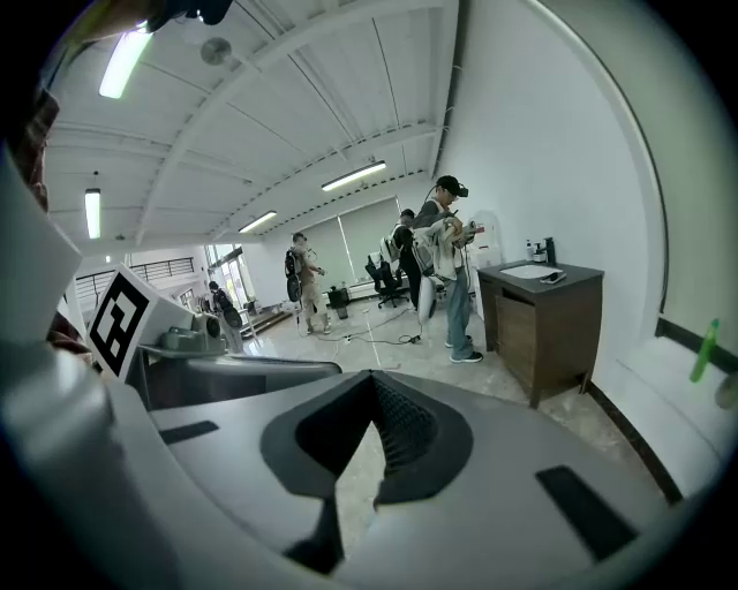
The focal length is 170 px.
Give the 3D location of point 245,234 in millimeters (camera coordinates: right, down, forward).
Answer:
(-3837, -1676, 4418)

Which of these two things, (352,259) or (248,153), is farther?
(352,259)

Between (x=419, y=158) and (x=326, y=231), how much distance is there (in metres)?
3.10

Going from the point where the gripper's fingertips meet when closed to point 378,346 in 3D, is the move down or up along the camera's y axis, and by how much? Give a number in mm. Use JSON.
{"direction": "down", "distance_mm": 663}

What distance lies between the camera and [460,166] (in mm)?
2050

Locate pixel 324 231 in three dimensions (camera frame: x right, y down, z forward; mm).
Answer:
(-1400, -1738, 4859)

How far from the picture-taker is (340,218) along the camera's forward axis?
4.67m

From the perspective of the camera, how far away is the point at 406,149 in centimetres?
267.8

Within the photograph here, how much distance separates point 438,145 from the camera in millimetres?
2353

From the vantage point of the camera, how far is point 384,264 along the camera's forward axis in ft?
10.88

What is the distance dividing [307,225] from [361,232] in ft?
5.36

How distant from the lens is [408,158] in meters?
3.04

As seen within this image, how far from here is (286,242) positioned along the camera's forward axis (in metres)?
4.95

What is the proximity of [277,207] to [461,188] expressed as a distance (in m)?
4.22

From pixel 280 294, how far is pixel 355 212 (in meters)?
3.44

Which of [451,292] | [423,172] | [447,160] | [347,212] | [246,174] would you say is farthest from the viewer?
[347,212]

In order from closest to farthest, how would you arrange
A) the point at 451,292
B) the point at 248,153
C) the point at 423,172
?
the point at 451,292
the point at 248,153
the point at 423,172

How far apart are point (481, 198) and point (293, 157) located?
2817mm

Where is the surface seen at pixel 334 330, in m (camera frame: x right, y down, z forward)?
(-0.675, 0.733, 3.062)

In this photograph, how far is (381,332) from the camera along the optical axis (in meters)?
2.53

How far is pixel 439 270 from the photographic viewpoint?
1363 mm

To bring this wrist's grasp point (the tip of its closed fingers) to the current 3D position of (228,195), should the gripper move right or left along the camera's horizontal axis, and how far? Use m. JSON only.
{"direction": "left", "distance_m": 2.732}

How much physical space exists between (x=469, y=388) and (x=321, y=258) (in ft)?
16.15

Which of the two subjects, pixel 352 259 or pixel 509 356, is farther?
pixel 352 259

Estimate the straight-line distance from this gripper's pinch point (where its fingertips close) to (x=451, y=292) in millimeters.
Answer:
1431

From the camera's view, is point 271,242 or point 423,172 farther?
point 271,242

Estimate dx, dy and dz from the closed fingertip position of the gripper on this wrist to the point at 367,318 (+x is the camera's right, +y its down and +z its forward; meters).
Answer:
(-0.086, 0.500, 3.185)
